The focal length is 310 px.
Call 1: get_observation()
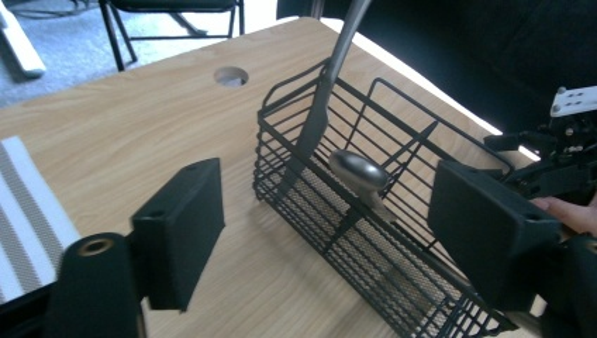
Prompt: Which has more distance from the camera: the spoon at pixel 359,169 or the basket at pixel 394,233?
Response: the spoon

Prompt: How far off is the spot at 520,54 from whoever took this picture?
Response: 102.2 centimetres

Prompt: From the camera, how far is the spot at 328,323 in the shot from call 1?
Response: 25.6 centimetres

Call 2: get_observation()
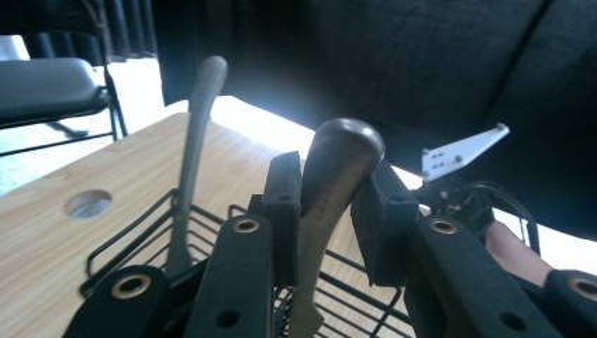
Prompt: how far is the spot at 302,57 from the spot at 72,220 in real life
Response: 112.2 centimetres

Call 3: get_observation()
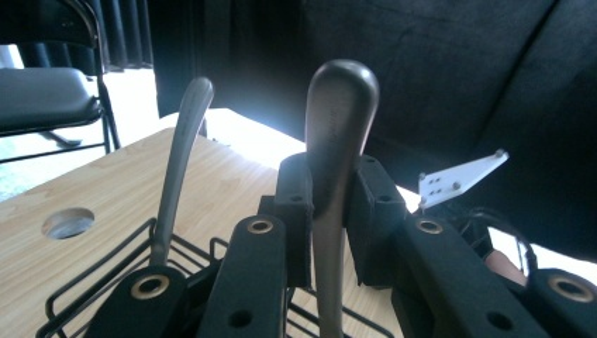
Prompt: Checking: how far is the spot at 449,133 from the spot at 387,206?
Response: 113.2 centimetres

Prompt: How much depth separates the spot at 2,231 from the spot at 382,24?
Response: 73.3 centimetres

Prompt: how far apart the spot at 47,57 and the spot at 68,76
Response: 98.4 centimetres

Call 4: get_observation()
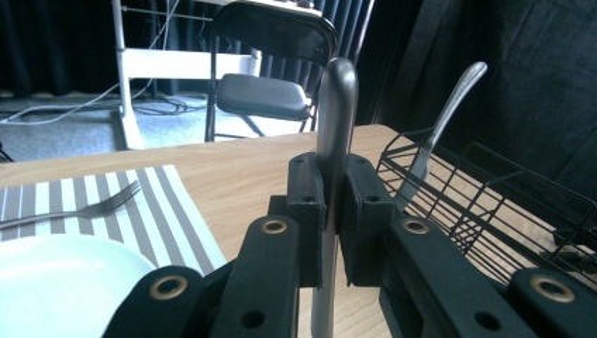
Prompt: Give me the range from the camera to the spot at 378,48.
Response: 146.2 centimetres

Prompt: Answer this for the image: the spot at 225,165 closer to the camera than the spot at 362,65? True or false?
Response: true

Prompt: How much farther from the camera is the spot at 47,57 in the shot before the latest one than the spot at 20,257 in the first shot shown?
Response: 143.2 centimetres

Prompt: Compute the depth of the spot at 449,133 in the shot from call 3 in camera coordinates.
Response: 107.7 centimetres

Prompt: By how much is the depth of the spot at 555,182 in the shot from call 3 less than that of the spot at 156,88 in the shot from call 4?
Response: 101.7 centimetres

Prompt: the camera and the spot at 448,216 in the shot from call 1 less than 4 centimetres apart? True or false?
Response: false

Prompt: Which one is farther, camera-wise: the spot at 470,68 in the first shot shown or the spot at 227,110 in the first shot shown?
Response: the spot at 470,68 in the first shot shown

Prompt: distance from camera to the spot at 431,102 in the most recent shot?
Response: 152.1 centimetres

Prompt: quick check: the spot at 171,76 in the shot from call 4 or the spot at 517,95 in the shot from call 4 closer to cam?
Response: the spot at 517,95 in the shot from call 4

